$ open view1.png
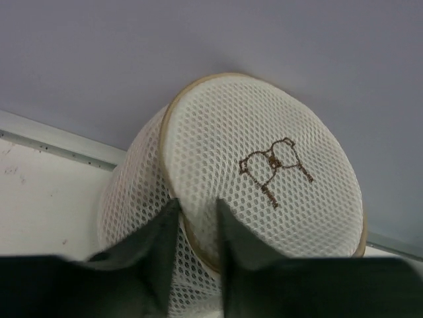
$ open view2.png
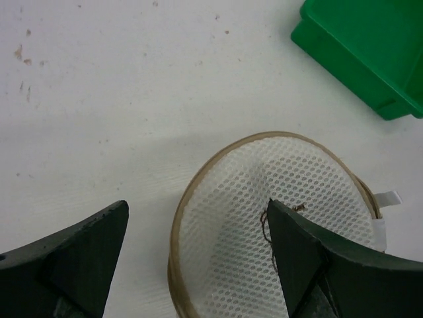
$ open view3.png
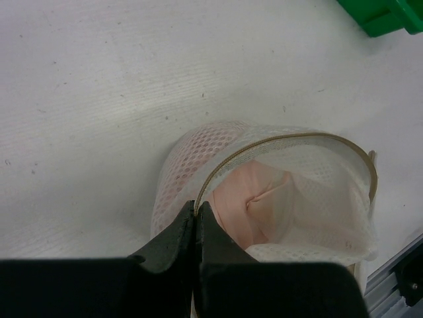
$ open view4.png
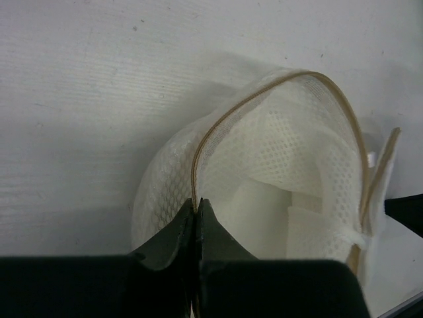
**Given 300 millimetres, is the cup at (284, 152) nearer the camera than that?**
Yes

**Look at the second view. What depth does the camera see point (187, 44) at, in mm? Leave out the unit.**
359

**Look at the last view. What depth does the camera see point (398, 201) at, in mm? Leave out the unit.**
289

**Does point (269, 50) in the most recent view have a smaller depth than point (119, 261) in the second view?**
Yes

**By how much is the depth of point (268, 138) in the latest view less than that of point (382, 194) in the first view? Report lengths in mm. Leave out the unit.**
149

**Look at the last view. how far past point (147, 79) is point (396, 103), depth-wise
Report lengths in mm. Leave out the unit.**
151

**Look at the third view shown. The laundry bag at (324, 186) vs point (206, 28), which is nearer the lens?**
laundry bag at (324, 186)

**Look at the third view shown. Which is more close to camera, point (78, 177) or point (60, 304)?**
point (60, 304)

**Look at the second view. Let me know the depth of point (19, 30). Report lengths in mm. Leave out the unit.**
301

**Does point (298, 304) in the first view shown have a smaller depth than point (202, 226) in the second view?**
Yes

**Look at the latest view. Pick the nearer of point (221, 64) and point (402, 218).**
point (221, 64)

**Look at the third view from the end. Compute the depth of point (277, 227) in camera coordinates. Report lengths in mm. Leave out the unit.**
130

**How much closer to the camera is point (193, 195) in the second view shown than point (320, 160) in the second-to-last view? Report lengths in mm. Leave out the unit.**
29

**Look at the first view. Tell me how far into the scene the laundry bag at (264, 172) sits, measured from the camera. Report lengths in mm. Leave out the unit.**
176

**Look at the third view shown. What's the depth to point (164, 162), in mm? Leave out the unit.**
242

